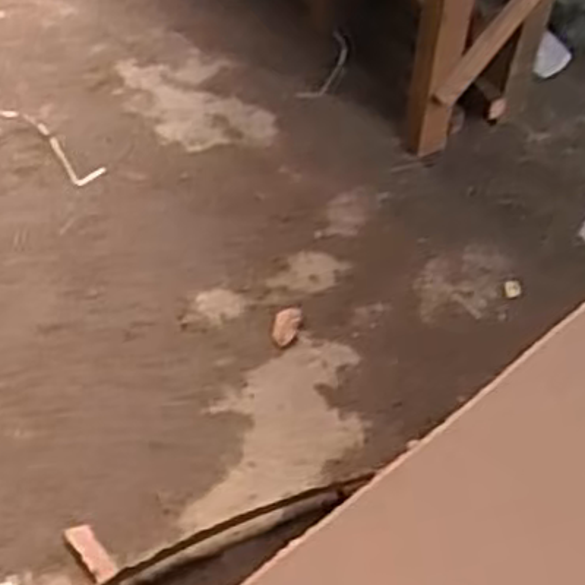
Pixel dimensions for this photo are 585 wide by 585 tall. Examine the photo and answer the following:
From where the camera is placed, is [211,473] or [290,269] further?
[290,269]

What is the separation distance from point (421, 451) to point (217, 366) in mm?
686

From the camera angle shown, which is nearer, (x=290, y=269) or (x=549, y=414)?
(x=549, y=414)

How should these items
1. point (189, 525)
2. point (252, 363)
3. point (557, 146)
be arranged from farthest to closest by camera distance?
point (557, 146)
point (252, 363)
point (189, 525)

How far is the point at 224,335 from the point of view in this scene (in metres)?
1.213

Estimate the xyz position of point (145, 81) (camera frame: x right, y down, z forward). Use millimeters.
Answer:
(-214, -307, 1499)

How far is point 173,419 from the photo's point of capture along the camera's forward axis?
44.69 inches

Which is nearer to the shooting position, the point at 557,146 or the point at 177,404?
the point at 177,404

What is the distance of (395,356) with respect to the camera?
47.19 inches

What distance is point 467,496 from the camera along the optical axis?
52.1cm

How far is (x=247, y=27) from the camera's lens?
1.585 meters

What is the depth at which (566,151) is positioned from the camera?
1420 millimetres

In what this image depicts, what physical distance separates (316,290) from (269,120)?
0.310 meters

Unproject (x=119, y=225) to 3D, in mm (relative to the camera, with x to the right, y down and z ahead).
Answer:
(-219, -84, 1309)

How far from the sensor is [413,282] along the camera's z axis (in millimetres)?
1262

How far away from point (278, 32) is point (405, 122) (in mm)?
300

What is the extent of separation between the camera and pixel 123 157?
1405mm

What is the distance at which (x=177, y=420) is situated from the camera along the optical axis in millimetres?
1134

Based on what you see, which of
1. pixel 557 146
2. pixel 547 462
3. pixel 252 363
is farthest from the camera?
pixel 557 146

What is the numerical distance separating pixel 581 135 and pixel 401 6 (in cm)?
32.0

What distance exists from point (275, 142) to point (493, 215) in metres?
0.305

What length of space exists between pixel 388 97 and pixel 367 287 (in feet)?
1.025

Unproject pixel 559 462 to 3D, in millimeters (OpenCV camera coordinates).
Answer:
(138, 88, 547)
